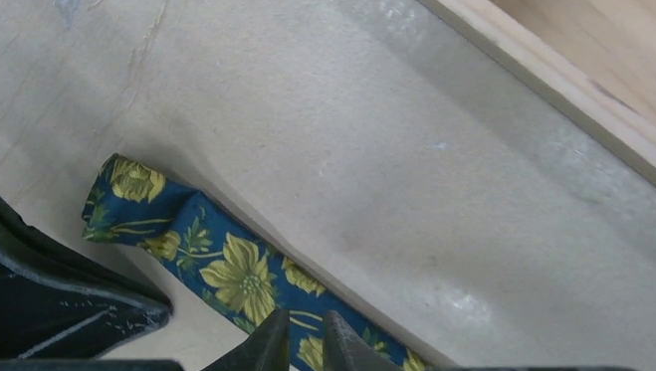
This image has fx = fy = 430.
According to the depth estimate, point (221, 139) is 19.4 cm from the camera.
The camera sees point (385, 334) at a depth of 17.8 cm.
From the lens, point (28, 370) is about 3.2 cm away.
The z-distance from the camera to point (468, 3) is 10.5 cm.
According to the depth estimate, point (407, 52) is 16.0 cm from the camera.
